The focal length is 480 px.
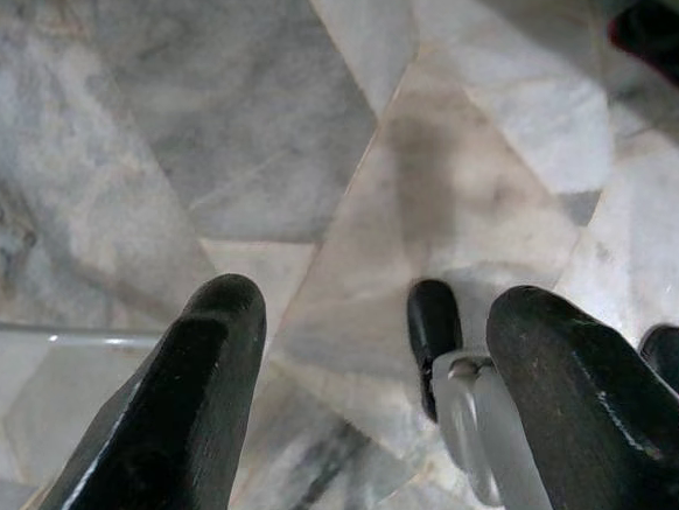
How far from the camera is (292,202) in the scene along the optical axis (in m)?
0.679

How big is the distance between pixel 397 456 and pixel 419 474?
0.123 feet

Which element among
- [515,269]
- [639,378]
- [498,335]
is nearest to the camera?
[639,378]

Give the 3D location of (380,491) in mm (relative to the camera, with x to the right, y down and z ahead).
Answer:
(58, 330, 654)

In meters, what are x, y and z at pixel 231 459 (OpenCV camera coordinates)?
(-0.016, 0.030, 0.070)

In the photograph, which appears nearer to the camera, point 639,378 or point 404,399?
point 639,378

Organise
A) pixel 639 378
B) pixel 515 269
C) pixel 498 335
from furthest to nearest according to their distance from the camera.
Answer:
pixel 515 269
pixel 498 335
pixel 639 378

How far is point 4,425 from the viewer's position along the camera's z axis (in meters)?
0.740

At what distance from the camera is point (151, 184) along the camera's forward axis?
70.3 cm

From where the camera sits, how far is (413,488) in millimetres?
645

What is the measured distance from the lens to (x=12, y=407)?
73.7cm

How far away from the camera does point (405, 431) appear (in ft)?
2.131

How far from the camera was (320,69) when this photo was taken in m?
0.680

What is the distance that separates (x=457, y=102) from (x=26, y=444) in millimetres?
830

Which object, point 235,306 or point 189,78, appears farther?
point 189,78

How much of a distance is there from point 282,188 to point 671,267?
1.763ft

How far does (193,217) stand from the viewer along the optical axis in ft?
2.279

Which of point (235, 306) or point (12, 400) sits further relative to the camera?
point (12, 400)

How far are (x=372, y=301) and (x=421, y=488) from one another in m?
0.265

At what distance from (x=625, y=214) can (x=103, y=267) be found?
746mm

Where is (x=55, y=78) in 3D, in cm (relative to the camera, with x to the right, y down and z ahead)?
(-43.1, -26.8, 72.6)

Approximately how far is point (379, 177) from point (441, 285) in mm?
172

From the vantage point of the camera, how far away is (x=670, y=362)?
1.947ft
